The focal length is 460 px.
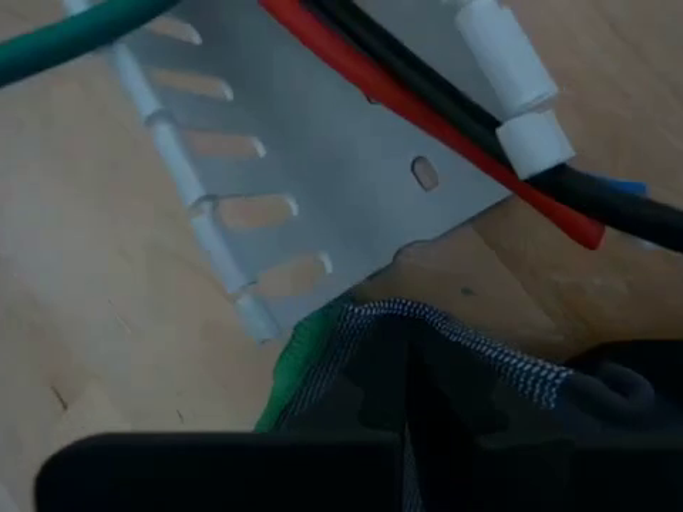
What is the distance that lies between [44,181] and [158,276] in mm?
39

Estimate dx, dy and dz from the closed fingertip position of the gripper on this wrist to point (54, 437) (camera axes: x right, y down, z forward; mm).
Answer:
(-103, 37, 35)

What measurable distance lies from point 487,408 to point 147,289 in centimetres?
9.2

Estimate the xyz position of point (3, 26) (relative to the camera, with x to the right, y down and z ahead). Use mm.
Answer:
(-85, -58, 119)

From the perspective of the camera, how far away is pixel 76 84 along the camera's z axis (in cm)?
11.3

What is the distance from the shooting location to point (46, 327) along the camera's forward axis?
0.436ft

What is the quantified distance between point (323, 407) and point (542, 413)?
0.098 feet

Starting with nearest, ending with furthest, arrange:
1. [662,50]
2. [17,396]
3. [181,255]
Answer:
1. [662,50]
2. [181,255]
3. [17,396]

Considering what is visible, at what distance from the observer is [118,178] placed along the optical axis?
0.377ft

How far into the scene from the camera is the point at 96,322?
0.419 ft

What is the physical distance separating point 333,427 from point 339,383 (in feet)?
0.04

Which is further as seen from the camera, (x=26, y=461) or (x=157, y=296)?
(x=26, y=461)

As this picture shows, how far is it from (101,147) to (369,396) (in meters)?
0.09

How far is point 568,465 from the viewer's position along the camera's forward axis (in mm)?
35

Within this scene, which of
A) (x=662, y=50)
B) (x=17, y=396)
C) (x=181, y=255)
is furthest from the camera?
(x=17, y=396)

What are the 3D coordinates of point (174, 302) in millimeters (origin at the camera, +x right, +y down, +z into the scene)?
(-43, 12, 120)

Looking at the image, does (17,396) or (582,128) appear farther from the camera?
(17,396)

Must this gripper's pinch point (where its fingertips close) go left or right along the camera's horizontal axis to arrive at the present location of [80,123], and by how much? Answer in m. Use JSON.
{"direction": "left", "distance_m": 0.079}

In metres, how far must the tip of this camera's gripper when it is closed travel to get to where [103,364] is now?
0.09

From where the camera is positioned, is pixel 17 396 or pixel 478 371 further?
pixel 17 396

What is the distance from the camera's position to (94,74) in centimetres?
11.2

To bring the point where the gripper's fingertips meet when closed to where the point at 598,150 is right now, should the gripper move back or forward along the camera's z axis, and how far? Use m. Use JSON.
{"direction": "back", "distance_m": 0.031}

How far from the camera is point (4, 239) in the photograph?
13.0cm

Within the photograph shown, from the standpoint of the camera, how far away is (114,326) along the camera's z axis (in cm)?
12.7

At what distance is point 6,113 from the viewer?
0.12m

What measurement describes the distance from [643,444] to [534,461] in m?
0.01

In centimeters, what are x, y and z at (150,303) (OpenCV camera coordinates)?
(-5.0, 1.2, 12.2)
